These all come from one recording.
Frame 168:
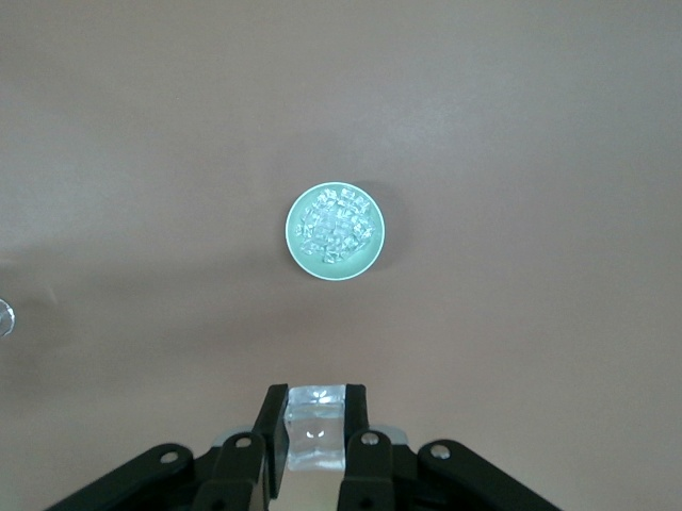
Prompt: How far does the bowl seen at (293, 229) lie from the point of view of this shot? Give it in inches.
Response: 22.9

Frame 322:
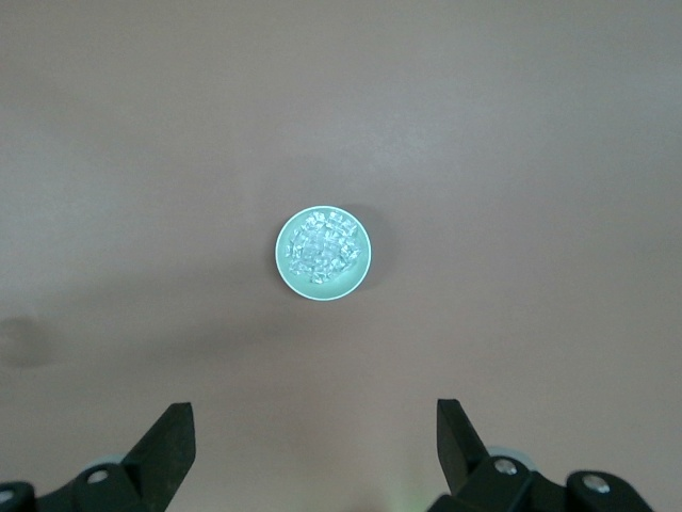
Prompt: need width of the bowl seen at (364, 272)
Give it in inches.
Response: 5.4

